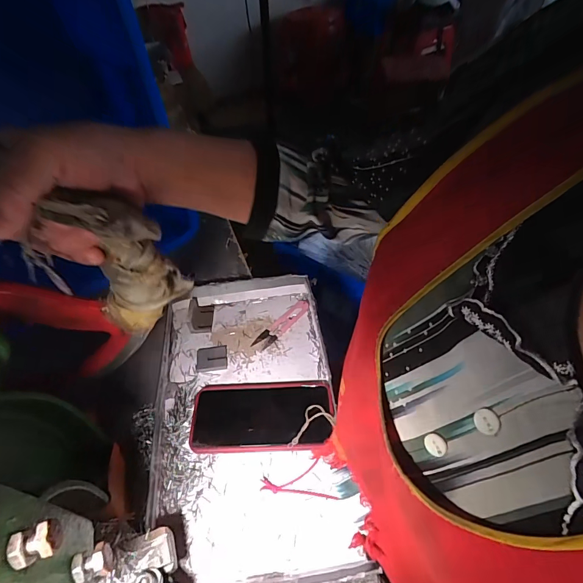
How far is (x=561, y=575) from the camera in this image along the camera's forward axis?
16.0 cm

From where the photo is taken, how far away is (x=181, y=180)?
0.930 ft

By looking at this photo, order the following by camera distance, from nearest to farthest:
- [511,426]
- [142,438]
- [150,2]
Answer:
[511,426] → [142,438] → [150,2]

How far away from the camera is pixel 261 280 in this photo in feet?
1.825

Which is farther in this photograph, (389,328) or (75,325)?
(75,325)

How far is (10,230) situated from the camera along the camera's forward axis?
206mm

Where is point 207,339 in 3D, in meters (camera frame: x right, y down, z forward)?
(-0.116, 0.067, 0.517)

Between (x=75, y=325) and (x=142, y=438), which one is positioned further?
(x=142, y=438)

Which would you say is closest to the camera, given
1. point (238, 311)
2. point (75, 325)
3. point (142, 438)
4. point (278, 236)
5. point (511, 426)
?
point (511, 426)

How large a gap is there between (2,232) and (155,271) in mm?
100

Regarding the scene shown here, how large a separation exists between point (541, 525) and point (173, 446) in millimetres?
357

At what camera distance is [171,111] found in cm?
98.2

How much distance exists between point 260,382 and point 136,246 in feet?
0.863

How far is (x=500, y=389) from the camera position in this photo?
18.7cm

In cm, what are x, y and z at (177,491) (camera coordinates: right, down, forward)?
(-11.8, 20.8, 39.1)

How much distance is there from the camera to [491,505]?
0.617 feet

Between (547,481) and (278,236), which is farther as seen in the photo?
(278,236)

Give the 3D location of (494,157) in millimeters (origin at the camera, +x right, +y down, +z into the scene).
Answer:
(116, -77, 215)

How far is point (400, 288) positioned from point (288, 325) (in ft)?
0.973

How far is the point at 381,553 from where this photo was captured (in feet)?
1.001

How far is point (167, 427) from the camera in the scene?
435 mm

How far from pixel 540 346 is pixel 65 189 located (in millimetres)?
268

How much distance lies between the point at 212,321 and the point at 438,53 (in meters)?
2.458
